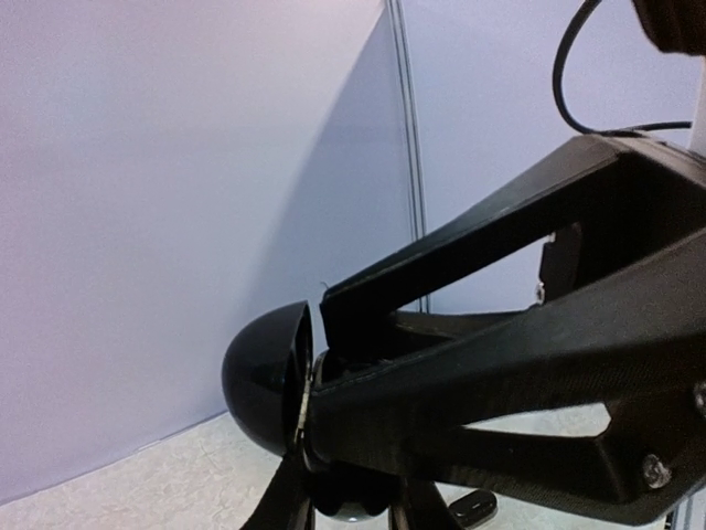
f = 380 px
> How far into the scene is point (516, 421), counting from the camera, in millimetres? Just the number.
530
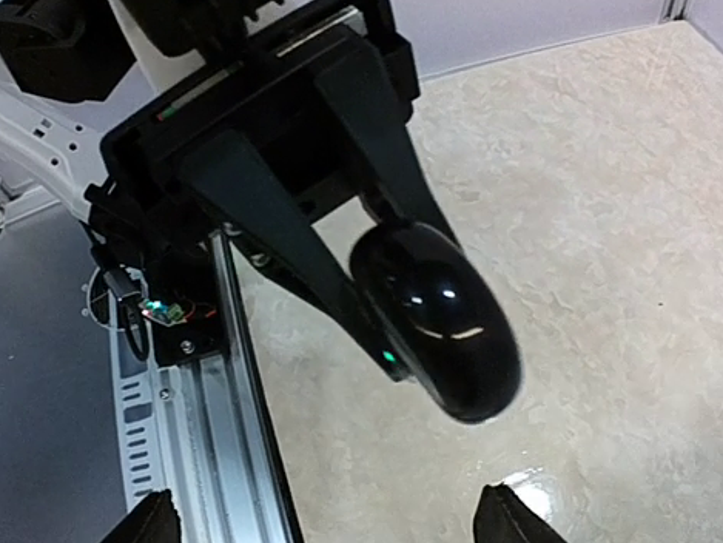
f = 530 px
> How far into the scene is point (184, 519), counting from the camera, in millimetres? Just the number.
374
